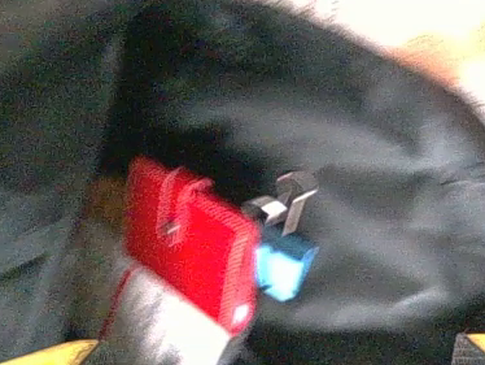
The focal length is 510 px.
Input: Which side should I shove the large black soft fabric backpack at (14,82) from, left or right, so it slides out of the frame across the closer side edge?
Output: Right
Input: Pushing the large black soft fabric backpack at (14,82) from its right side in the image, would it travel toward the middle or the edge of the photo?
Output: The edge
